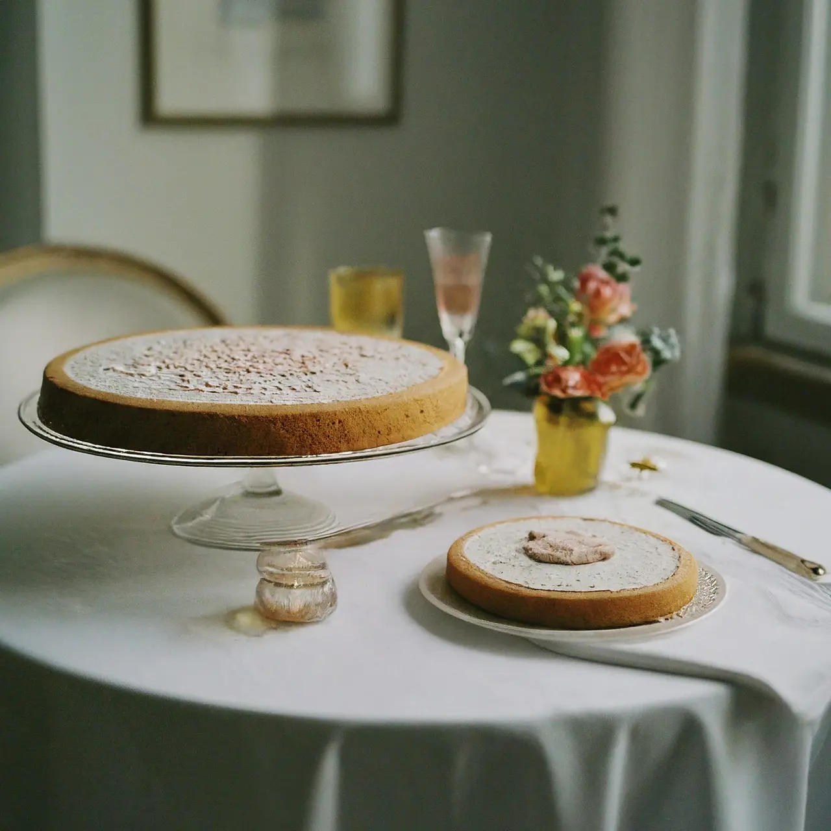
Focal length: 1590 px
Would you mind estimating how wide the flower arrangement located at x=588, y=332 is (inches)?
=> Close to 4.9 in.
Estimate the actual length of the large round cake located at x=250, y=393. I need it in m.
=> I'd put the large round cake located at x=250, y=393 at 0.295 m.
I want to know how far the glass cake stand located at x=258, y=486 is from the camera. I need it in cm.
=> Maybe 120.9 cm.
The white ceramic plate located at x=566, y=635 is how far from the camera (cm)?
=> 96.2 cm.
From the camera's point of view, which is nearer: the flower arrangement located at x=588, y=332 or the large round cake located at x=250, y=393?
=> That's the large round cake.
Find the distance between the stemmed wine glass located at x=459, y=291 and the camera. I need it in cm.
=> 131.4 cm, roughly.
